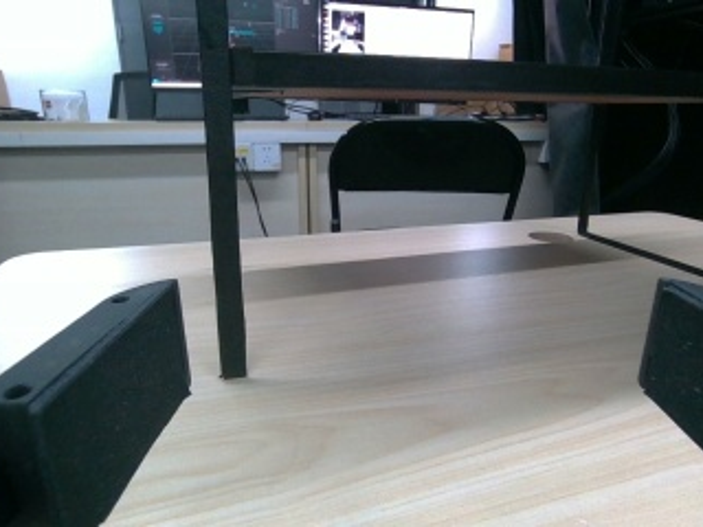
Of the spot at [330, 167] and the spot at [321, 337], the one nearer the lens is the spot at [321, 337].
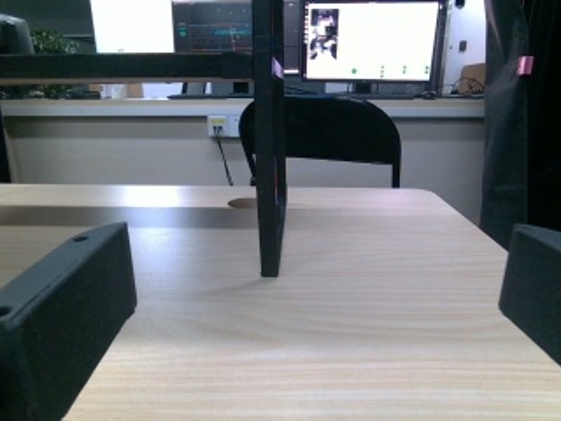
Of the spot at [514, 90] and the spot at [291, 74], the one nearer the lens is the spot at [514, 90].
